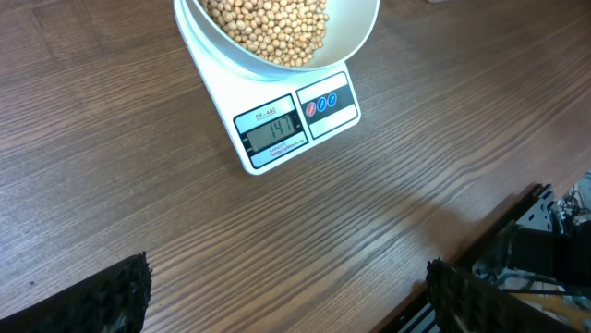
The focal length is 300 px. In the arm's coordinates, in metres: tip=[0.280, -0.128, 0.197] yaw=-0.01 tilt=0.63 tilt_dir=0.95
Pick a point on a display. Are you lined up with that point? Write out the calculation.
Display: at (278, 129)
Going straight down, the gripper lands at: (211, 211)
Error right in the picture ~ 0.061 m
Error up in the picture ~ 0.081 m
Picture right, in the arm's axes = (cos(yaw), sin(yaw)) = (cos(-0.01), sin(-0.01)) = (1.000, -0.010)
Picture up, in the arm's axes = (-sin(yaw), cos(yaw)) = (0.010, 1.000)
Move = error right * picture right + error up * picture up = 0.061 * (1.000, -0.010) + 0.081 * (0.010, 1.000) = (0.062, 0.080) m
Target = tip + move = (0.280, -0.128) + (0.062, 0.080) = (0.342, -0.048) m
Distance to move = sqrt(0.062**2 + 0.080**2) = 0.101 m
Lined up (within 0.02 m)? 0.101 >= 0.02, so no
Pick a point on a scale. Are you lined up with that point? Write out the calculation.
Scale: at (286, 114)
Going straight down, the gripper lands at: (211, 211)
Error right in the picture ~ 0.069 m
Error up in the picture ~ 0.097 m
Picture right, in the arm's axes = (cos(yaw), sin(yaw)) = (cos(-0.01), sin(-0.01)) = (1.000, -0.010)
Picture up, in the arm's axes = (-sin(yaw), cos(yaw)) = (0.010, 1.000)
Move = error right * picture right + error up * picture up = 0.069 * (1.000, -0.010) + 0.097 * (0.010, 1.000) = (0.070, 0.096) m
Target = tip + move = (0.280, -0.128) + (0.070, 0.096) = (0.350, -0.032) m
Distance to move = sqrt(0.070**2 + 0.096**2) = 0.119 m
Lined up (within 0.02 m)? 0.119 >= 0.02, so no
